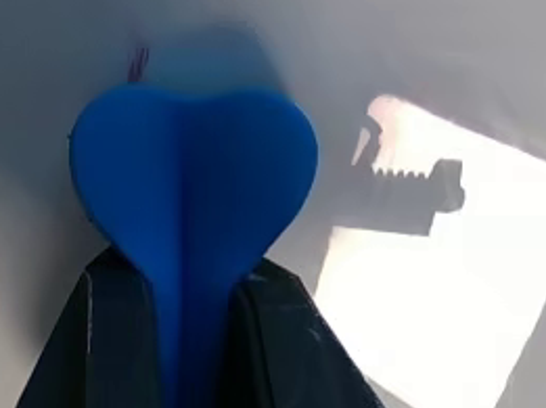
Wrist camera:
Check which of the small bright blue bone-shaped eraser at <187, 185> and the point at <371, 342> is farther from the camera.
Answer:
The point at <371, 342>.
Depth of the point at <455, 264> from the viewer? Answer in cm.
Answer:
14.3 cm.
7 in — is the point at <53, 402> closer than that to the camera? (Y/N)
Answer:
Y.
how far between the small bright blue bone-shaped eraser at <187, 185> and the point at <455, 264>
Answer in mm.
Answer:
56 mm.
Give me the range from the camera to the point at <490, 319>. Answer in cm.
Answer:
15.0 cm.
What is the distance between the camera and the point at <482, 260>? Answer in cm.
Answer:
14.4 cm.
